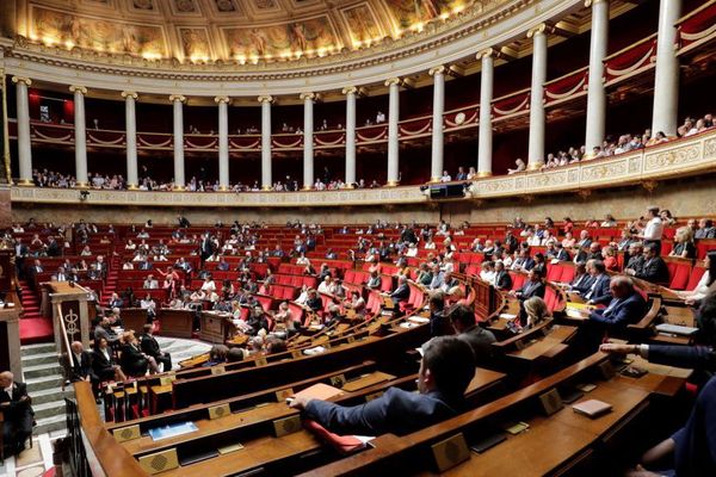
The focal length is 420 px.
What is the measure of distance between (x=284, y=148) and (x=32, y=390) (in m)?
17.8

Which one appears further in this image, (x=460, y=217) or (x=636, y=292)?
(x=460, y=217)

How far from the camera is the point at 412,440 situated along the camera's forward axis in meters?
1.46

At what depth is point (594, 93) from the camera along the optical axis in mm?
12484

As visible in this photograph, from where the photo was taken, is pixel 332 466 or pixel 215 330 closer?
pixel 332 466

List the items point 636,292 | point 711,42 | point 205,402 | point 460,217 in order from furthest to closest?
1. point 460,217
2. point 711,42
3. point 636,292
4. point 205,402

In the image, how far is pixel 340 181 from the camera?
927 inches

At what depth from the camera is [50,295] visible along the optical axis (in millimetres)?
8219

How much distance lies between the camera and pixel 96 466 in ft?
4.89

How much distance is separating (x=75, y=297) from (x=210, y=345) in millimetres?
3500

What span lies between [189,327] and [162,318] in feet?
2.62

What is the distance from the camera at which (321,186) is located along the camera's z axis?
71.7 feet

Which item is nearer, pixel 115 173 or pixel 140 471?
pixel 140 471

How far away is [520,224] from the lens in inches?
520

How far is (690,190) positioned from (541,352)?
9.27 m

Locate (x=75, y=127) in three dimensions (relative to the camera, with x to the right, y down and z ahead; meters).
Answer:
(-13.81, -5.46, 20.70)

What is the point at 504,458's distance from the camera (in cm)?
156

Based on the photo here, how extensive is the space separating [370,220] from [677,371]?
60.6 ft

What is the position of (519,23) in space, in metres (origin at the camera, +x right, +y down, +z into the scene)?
(5.69, -7.58, 14.88)

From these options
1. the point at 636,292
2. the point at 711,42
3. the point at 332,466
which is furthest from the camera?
the point at 711,42

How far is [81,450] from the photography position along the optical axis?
2.21 m

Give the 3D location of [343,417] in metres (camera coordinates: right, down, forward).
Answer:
(-0.06, 0.75, 1.76)

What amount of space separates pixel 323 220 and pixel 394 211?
4.09 m
